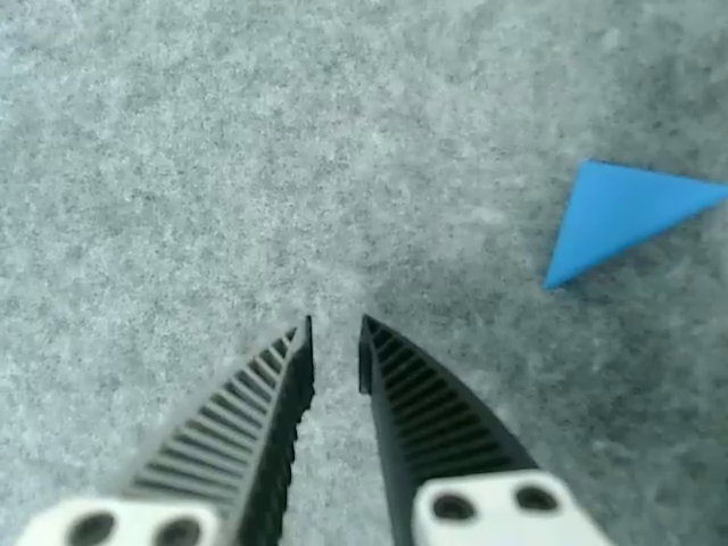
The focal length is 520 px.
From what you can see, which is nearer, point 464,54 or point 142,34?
point 464,54

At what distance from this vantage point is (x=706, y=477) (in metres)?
0.115

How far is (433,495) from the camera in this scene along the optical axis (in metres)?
0.074

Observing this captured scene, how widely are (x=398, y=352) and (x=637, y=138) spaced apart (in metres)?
0.078

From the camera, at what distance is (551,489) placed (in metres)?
0.076

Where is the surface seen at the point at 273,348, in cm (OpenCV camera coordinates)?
(-1.7, 1.8, 11.2)

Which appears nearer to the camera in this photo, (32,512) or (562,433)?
(562,433)

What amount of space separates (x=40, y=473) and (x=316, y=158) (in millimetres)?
127

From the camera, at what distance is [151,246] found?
0.156 m

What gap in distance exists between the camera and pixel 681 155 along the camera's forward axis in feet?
0.403

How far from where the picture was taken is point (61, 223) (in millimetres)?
165

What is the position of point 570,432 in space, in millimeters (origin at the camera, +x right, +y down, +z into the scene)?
(52, 39, 124)

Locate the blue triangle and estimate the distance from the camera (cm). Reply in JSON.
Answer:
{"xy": [626, 217], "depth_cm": 12.1}

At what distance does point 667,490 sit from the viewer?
0.384ft

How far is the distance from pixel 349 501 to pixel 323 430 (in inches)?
0.74

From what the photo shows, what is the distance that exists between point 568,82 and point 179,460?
12.2 centimetres

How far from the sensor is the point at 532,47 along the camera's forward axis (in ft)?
0.436

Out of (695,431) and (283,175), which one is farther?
(283,175)
